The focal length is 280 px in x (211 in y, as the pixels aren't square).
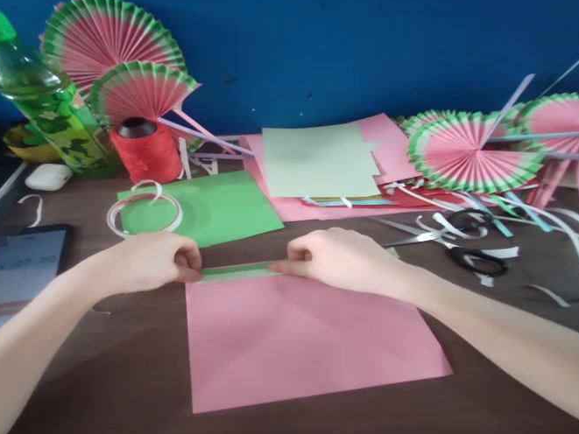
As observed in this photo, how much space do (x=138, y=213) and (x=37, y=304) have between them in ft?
0.58

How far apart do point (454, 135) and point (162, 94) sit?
1.189ft

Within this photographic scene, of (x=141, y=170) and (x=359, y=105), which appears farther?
(x=359, y=105)

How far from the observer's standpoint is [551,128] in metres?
0.41

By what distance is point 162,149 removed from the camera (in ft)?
1.01

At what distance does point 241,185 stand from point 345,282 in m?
0.21

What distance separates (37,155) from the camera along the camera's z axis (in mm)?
318

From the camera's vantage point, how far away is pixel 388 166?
0.39 metres

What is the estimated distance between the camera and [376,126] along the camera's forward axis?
43.2 cm

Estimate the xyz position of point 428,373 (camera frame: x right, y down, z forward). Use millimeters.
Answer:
(111, 169, 242)

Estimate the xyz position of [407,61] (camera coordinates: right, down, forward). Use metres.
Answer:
(0.164, -0.296, 0.442)

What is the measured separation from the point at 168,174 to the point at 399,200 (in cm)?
29.0

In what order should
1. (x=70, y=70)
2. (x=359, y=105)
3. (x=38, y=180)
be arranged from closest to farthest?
(x=70, y=70), (x=38, y=180), (x=359, y=105)

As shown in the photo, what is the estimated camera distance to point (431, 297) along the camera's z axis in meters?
0.23

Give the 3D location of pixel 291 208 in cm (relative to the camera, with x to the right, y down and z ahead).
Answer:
(0.0, -1.3, 33.9)

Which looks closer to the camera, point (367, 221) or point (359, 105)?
point (367, 221)

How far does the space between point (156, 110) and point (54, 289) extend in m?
0.28

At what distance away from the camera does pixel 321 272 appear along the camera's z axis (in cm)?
24.3

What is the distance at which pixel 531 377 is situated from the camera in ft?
0.73

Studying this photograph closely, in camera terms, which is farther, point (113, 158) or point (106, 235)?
point (113, 158)

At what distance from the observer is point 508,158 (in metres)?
0.38

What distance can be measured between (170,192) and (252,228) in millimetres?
128

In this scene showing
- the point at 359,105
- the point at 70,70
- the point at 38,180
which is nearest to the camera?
the point at 70,70
